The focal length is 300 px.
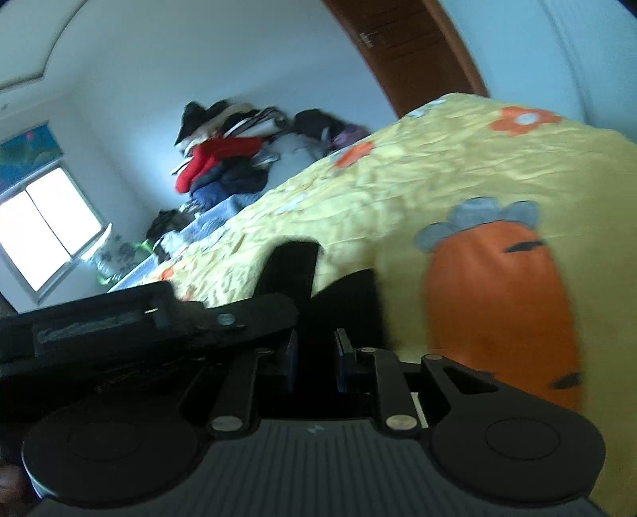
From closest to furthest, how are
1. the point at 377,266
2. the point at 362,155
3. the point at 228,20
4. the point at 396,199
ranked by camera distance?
the point at 377,266
the point at 396,199
the point at 362,155
the point at 228,20

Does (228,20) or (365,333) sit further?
(228,20)

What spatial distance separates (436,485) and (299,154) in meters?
2.013

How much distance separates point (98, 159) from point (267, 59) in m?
2.052

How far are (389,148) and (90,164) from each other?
126.85 inches

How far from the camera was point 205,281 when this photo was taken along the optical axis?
1.633 feet

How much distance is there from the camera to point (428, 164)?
33.0cm

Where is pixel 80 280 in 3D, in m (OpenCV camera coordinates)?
(-1.988, 0.107, 1.923)

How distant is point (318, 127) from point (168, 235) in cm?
147.8

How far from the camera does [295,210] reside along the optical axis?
482 mm

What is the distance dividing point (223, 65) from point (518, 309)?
2.650m

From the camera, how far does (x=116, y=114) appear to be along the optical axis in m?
2.195

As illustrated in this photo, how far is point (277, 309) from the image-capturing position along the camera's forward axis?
107mm

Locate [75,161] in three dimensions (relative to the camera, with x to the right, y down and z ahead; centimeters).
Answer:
(-245.9, -109.0, 214.2)

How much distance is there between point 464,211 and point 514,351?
0.452 feet

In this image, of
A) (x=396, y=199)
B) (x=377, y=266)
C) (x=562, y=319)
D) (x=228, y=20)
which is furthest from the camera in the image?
(x=228, y=20)

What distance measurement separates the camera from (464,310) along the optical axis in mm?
159

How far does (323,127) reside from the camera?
2.044m

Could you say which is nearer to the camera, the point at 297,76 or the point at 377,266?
the point at 377,266

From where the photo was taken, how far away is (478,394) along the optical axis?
6.2cm

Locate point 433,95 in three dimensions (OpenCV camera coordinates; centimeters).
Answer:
(88.5, -131.9, 187.9)

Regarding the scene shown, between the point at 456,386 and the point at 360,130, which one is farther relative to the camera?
the point at 360,130

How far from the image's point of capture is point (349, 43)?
5.906 feet
